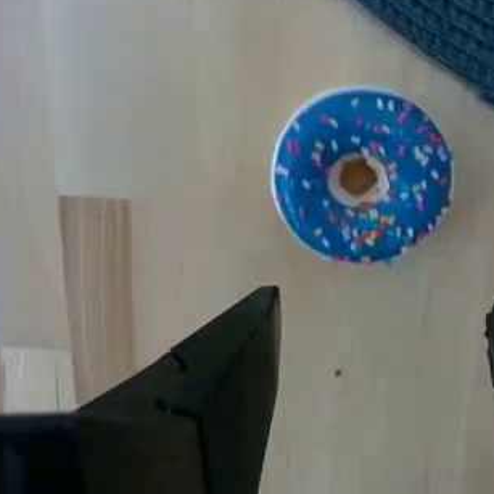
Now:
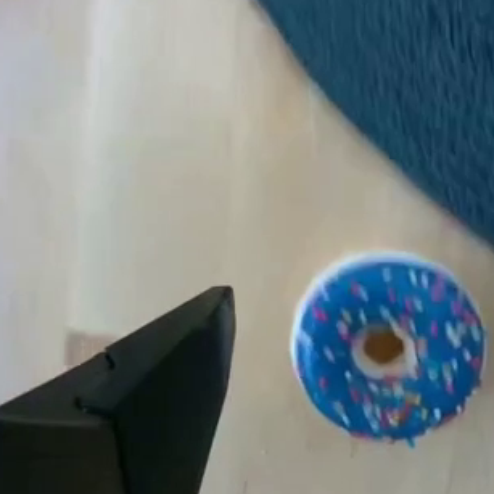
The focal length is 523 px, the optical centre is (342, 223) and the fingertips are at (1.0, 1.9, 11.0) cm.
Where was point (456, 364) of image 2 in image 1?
[425, 184]
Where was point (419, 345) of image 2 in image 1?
[389, 169]
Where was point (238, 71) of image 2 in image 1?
out of view
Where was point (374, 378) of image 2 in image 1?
[350, 205]
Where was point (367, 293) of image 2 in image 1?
[338, 124]
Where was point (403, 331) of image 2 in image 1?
[375, 157]
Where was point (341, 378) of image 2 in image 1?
[320, 207]
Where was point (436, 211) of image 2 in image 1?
[401, 43]
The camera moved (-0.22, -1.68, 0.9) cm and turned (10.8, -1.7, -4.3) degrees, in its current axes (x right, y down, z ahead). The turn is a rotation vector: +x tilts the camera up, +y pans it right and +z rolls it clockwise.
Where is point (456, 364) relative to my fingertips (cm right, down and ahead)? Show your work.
Match in image 1: (425, 184)
Lens distortion: small
Without the rotation = (425, 184) rotated by (-10.8, 1.7, 4.3) degrees = (440, 290)
Shift in y = 290 − 364 = -74 px
Pixels from centre = 290 − 223 = 67 px
Depth = (focal length × move down − pixels from centre × move ahead) / shift = (523 × (-1.68) − 67 × 0.9) / (-74) = (-878.64 − 60.3) / (-74) = -938.94 / (-74) = 12.7 cm
Right of the camera = (x − centre x) × depth / focal length = (456 − 342) × 12.7 / 523 = 2.8 cm
Down from the camera = (y − centre y) × depth / focal length = (364 − 223) × 12.7 / 523 = 3.4 cm
From the fingertips = (right, down, depth) − fingertips = (2.8, 3.4, 12.7) − (1.0, 1.9, 11.0) = (1.8, 1.5, 1.7) cm
Would the fingertips close on that exact spot? no
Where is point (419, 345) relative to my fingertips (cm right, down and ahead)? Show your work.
Match in image 1: (389, 169)
Lens distortion: small
Without the rotation = (389, 169) rotated by (-10.8, 1.7, 4.3) degrees = (405, 272)
Shift in y = 272 − 345 = -73 px
Pixels from centre = 272 − 223 = 49 px
Depth = (focal length × move down − pixels from centre × move ahead) / shift = (523 × (-1.68) − 49 × 0.9) / (-73) = (-878.64 − 44.1) / (-73) = -922.74 / (-73) = 12.6 cm
Right of the camera = (x − centre x) × depth / focal length = (419 − 342) × 12.6 / 523 = 1.9 cm
Down from the camera = (y − centre y) × depth / focal length = (345 − 223) × 12.6 / 523 = 2.9 cm
From the fingertips = (right, down, depth) − fingertips = (1.9, 2.9, 12.6) − (1.0, 1.9, 11.0) = (0.9, 1.0, 1.6) cm
Would the fingertips close on that exact spot? maybe
